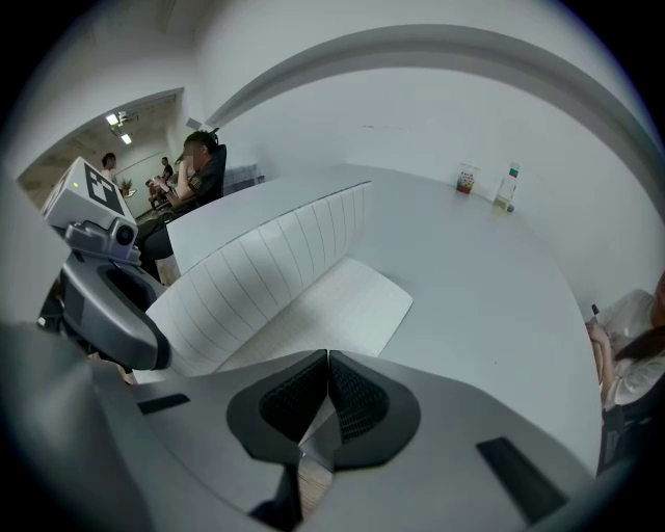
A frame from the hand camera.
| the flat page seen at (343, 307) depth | 0.137 m |
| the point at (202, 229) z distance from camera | 0.279 m |
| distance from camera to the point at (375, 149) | 0.716 m |
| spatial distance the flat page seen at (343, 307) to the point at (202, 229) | 0.342 m |
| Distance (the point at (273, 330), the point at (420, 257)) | 0.188 m |
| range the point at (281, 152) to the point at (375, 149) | 0.843 m |
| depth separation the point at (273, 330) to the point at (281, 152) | 0.988 m |
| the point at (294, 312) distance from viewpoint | 0.134 m |
